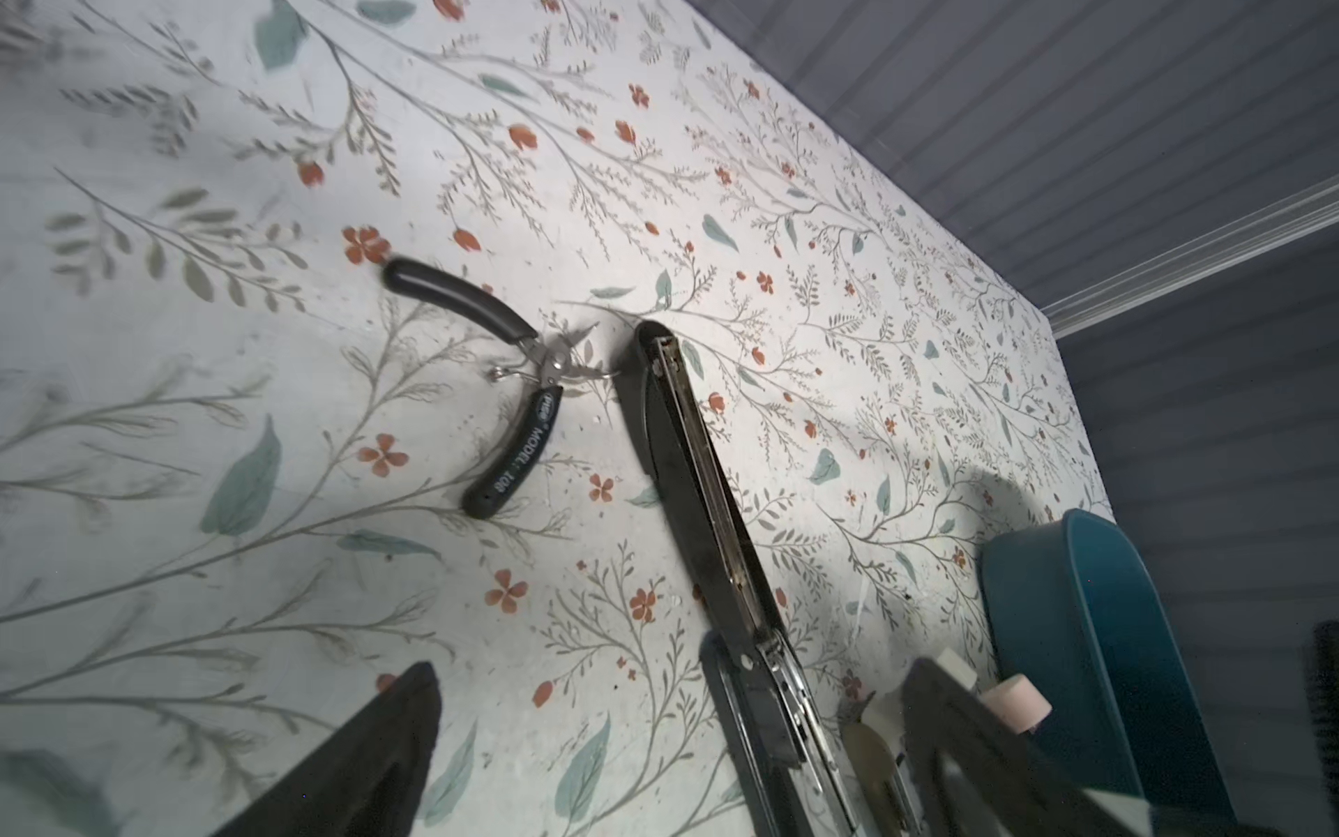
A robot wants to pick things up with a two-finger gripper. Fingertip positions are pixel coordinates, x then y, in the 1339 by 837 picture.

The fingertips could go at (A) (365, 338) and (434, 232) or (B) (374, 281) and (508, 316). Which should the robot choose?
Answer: A

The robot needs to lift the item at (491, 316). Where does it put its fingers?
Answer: [[457, 344], [481, 276]]

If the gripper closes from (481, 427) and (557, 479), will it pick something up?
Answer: Yes

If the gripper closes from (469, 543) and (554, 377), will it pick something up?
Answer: Yes

